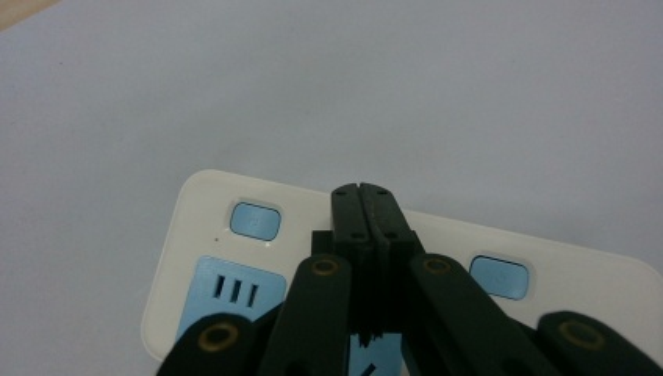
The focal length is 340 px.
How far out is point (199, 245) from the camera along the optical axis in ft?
0.402

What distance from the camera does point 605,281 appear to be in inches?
4.16

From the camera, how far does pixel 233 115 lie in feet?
0.539

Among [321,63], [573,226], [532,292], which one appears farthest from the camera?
[321,63]

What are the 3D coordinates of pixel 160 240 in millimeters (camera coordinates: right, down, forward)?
(-79, 24, 156)

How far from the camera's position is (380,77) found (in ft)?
0.524

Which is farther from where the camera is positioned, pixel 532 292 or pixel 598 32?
pixel 598 32

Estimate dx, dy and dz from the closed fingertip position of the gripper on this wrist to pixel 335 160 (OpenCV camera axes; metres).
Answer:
(-0.008, -0.020, 0.041)

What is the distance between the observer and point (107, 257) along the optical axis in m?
0.157

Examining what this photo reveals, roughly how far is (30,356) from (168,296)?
0.298 ft

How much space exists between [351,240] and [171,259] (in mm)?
79

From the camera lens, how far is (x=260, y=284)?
4.61 inches

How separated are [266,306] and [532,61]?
0.507 ft

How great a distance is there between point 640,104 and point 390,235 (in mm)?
144

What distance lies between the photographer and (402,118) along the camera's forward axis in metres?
0.155

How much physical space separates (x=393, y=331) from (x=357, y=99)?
0.110 meters

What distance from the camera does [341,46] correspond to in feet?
0.542

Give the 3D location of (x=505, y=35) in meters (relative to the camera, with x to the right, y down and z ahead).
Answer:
(0.081, -0.071, 0.157)

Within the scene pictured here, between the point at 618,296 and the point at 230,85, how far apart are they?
0.174 m

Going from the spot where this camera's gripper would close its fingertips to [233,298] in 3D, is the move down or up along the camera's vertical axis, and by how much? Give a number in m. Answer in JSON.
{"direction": "down", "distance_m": 0.031}

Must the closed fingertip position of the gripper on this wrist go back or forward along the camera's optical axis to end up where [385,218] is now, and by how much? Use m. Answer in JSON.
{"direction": "back", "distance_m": 0.028}

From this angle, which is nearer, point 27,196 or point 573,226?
point 573,226

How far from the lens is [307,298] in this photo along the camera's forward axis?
0.201 feet

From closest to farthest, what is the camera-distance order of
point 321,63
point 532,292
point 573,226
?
point 532,292 < point 573,226 < point 321,63

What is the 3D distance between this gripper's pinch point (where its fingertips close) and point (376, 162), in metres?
0.044

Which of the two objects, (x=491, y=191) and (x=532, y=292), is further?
(x=491, y=191)

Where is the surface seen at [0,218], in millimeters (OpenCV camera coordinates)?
(-164, 15, 167)
